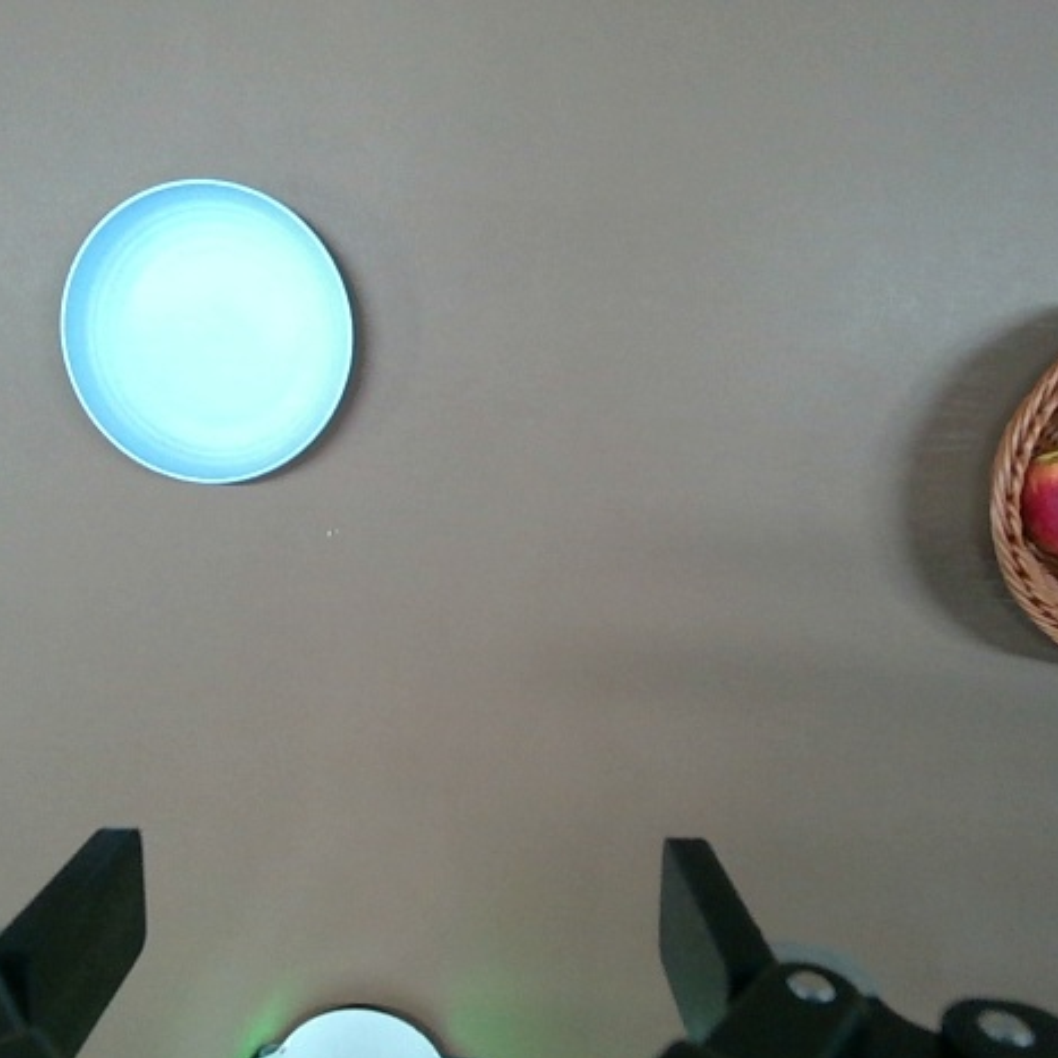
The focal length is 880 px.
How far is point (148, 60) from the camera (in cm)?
58.0
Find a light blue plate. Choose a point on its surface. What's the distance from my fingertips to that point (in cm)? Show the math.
Where the fingertips would meet: at (403, 887), depth ≈ 16.4 cm
Light blue plate: at (207, 307), depth ≈ 60.2 cm
Ahead = object depth - fingertip depth = 60.2 - 16.4 = 43.8 cm
Right of the fingertips ≈ -16.2 cm
Down from the fingertips ≈ -23.2 cm
Total distance = sqrt(ahead^2 + right^2 + down^2) = sqrt(43.8^2 + (-16.2)^2 + (-23.2)^2) = 52.1 cm
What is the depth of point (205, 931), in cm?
69.8
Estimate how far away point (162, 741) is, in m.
0.67
